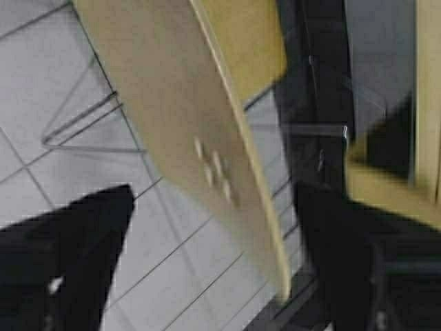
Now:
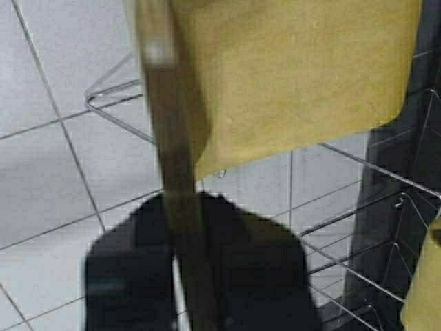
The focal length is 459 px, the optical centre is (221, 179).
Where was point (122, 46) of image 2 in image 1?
[59, 91]
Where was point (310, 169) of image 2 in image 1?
hidden
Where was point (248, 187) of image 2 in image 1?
hidden
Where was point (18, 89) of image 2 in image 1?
out of view
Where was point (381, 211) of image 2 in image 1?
[307, 173]
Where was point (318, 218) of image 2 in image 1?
hidden
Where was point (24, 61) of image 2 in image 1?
out of view
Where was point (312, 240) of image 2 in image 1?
hidden
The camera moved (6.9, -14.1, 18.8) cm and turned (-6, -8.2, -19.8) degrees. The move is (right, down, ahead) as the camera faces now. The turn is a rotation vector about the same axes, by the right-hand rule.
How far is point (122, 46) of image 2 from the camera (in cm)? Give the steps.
Match in image 1: (59, 91)
Lens distortion: small
Corrected for the turn = (59, 91) rotated by (6, 8.2, 19.8) degrees = (172, 6)
Shift in x = 172 - 122 = 50 px
Pixels from centre = 172 - 221 = -49 px
Depth = (focal length * move right - pixels from centre * move ahead) / shift = (459 * 6.9 - (-49) * 18.8) / 50 = (3167.1 - (-921.2)) / 50 = 4088.3 / 50 = 81.8 cm
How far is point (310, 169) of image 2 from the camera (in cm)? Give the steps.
Match in image 1: hidden, so can't triangulate
Depth by eye: about 115.8 cm
